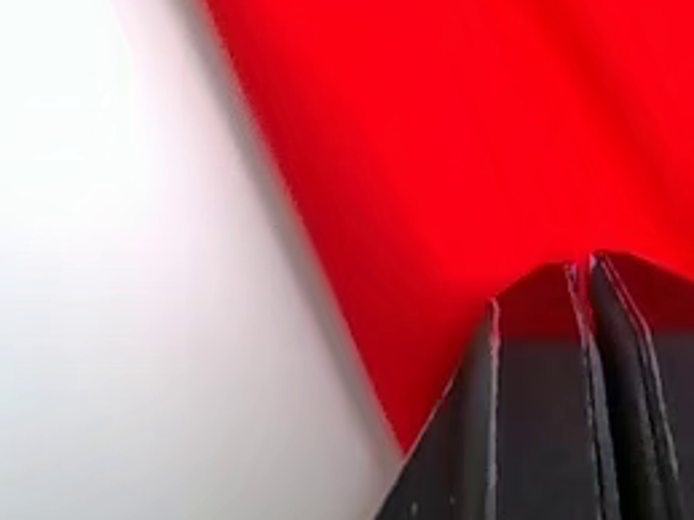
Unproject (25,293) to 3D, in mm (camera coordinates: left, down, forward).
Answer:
(32, 3, 112)

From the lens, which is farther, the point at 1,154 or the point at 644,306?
the point at 1,154

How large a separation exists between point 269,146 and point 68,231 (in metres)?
0.024

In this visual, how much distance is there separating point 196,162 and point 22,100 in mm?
23

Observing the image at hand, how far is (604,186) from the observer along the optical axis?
10.0 centimetres

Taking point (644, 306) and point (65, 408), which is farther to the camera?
point (65, 408)

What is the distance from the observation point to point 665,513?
6.1 centimetres

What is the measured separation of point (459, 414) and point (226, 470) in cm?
3.8

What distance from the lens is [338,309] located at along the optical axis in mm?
102

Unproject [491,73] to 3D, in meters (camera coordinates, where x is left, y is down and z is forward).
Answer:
(-0.014, -0.019, 0.104)

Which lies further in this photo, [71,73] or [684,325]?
[71,73]

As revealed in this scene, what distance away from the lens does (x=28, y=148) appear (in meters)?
0.118

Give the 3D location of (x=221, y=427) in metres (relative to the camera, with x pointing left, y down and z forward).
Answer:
(0.011, 0.016, 0.104)

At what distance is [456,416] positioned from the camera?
0.231 ft

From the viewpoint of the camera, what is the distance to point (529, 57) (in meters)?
0.104

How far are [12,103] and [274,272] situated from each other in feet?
0.122

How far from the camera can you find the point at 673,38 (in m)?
0.104

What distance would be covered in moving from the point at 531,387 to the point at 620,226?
0.034 m

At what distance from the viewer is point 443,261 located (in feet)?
0.323

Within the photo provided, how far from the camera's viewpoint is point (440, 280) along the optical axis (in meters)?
0.098
